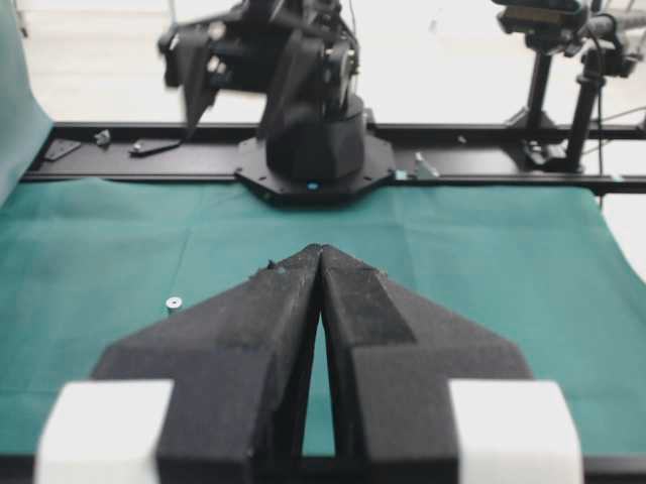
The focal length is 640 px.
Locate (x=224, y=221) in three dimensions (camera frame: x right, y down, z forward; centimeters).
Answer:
(-8.6, -1.6, 63.6)

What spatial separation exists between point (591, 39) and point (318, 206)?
40.5 cm

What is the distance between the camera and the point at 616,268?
1.986ft

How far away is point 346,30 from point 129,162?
307mm

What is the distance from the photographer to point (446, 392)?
0.06 metres

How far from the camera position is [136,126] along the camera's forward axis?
0.80m

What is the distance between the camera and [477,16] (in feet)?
10.55

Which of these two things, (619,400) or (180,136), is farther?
(180,136)

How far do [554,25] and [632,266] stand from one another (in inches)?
10.67

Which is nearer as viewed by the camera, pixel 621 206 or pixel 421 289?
pixel 421 289

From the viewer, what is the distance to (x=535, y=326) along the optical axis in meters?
0.54

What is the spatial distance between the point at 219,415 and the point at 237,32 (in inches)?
15.71

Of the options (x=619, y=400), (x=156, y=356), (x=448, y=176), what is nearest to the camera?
(x=156, y=356)

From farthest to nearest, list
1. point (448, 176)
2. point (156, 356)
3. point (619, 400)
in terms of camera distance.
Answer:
point (448, 176) → point (619, 400) → point (156, 356)

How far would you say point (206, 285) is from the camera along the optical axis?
54.8 centimetres

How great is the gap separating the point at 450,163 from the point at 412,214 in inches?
5.68

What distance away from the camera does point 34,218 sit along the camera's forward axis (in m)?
0.62

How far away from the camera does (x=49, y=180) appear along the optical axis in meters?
0.68

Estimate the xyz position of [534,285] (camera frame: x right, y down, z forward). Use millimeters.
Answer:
(200, 43, 576)

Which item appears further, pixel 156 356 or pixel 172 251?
pixel 172 251

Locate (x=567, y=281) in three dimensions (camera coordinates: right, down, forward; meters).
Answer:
(0.234, 0.040, 0.585)

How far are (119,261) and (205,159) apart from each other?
0.21 meters

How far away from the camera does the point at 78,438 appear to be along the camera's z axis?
52 millimetres
